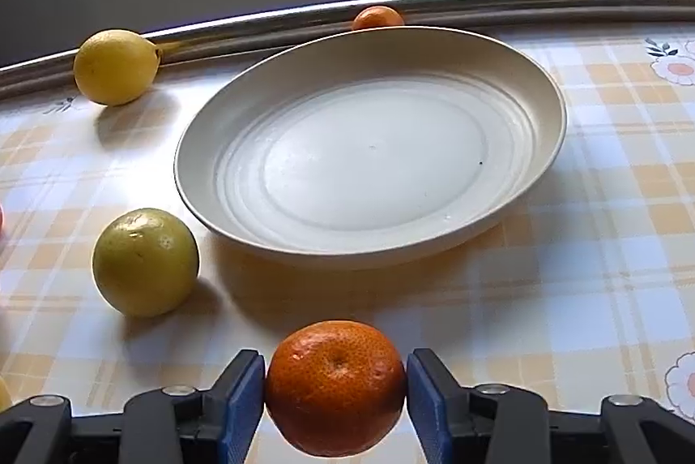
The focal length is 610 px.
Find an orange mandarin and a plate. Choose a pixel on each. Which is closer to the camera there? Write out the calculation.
Orange mandarin: at (336, 384), depth ≈ 12.4 cm
Plate: at (529, 133), depth ≈ 28.6 cm
Compare the depths: 12.4 < 28.6
Closer to the camera: orange mandarin
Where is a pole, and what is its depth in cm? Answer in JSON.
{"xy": [579, 1], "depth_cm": 37.8}
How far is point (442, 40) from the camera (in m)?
0.349
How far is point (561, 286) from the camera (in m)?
0.227
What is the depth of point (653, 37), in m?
0.359
